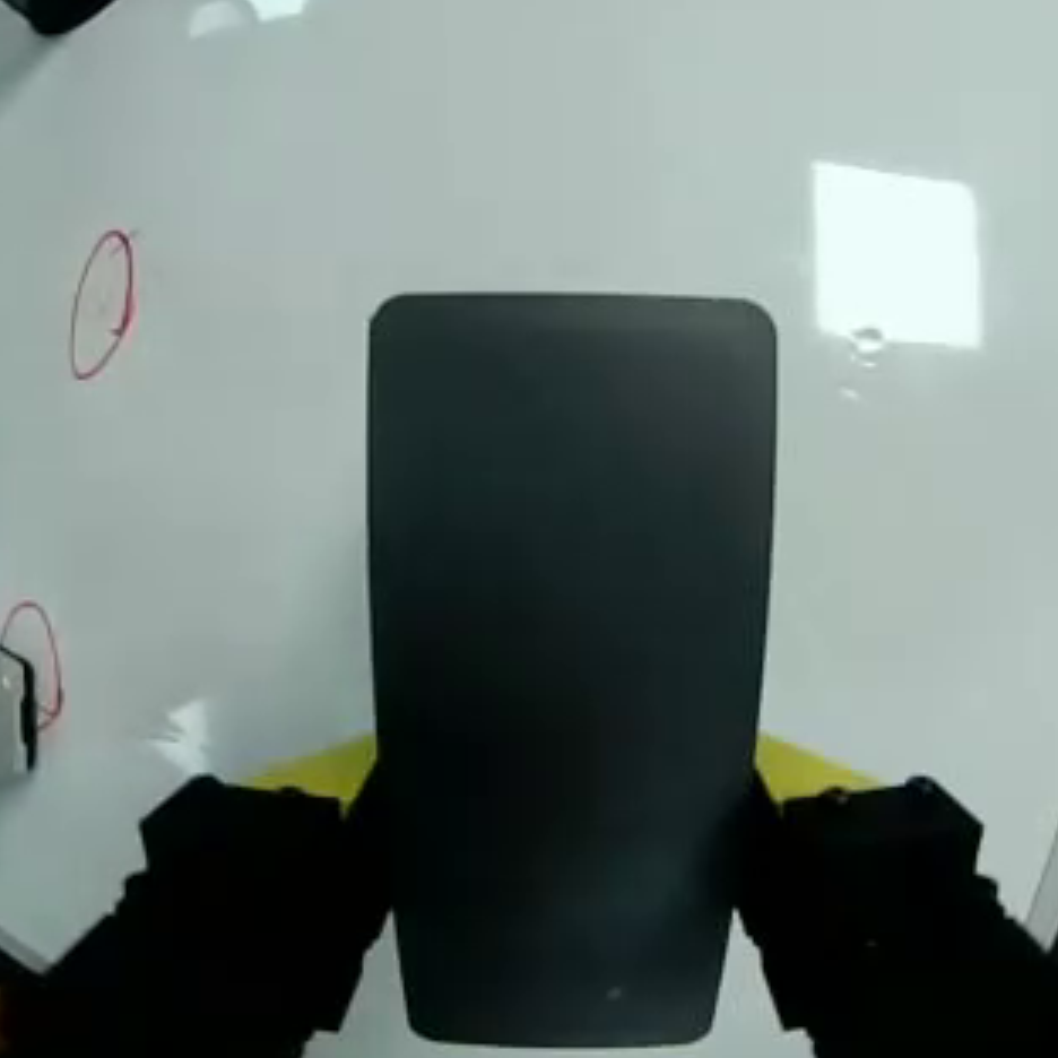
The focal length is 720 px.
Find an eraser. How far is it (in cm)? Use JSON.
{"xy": [567, 645], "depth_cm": 8.4}
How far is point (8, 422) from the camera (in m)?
0.209
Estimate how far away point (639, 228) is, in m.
0.184
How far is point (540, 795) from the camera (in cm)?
8.5
